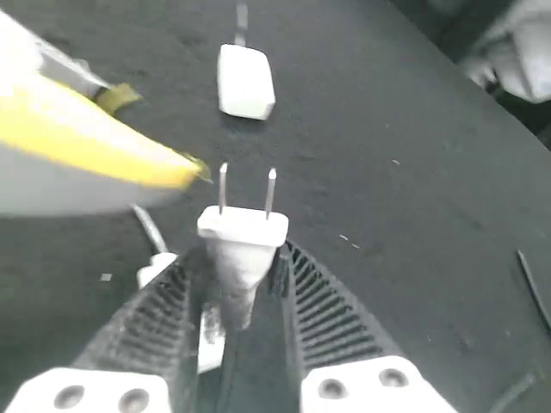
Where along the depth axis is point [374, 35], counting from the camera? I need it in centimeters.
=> roughly 36.4 cm
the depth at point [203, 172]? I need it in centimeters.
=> roughly 23.0 cm
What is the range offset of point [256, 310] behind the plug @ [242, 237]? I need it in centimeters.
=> roughly 9.4 cm
